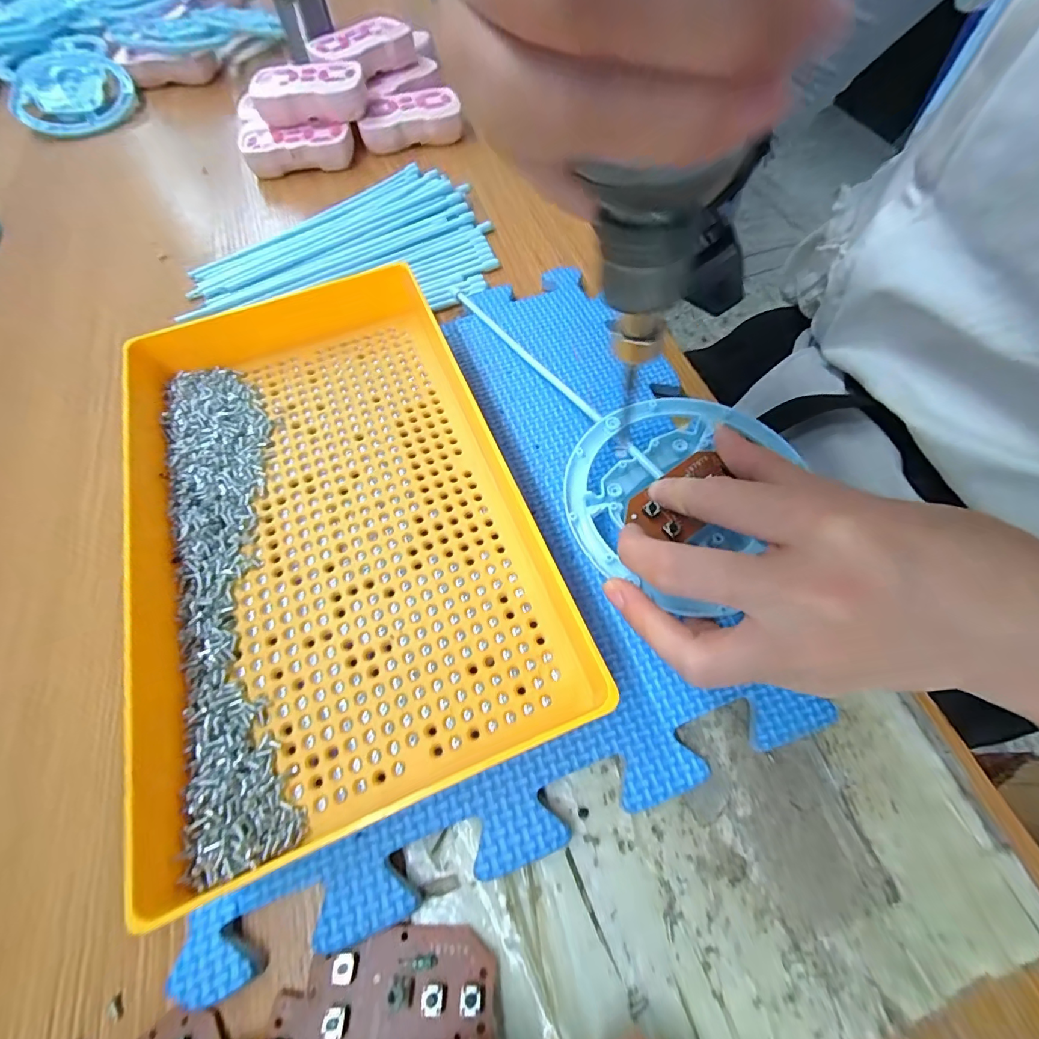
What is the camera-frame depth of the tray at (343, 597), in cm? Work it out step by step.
Edge pixels: (127, 921), (617, 688)
Real size across the line of sight ≈ 24.0 cm
Apparent size = √((617 - 127)² + (921 - 688)²) = 543 px
Focal length ≈ 450 px
Distance = focal length · real size / apparent size = 450 · 24.0 / 543 = 19.9 cm
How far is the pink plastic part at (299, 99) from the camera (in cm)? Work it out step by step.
Edge pixels: (245, 96), (366, 86)
Real size across the line of sight ≈ 10.0 cm
Apparent size = √((366 - 245)² + (96 - 86)²) = 121 px
Distance = focal length · real size / apparent size = 450 · 10.0 / 121 = 37.2 cm
